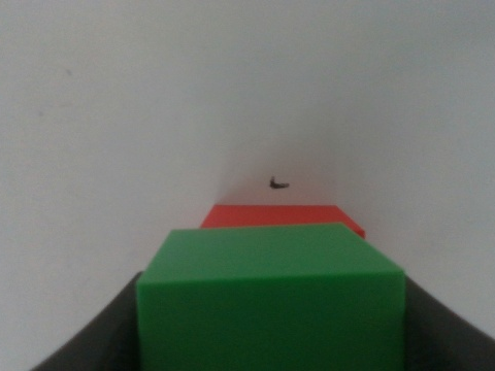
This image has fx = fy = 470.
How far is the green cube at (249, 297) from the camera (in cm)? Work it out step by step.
Real size ≈ 5.2 cm
Endpoints: (137, 297), (403, 297)
Size in the image = 403 - 137 = 266 px
Depth = focal length * real size / size in the image = 470 * 5.2 / 266 = 9.2 cm
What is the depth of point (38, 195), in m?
0.180
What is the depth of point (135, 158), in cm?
17.9
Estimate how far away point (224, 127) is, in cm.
17.8
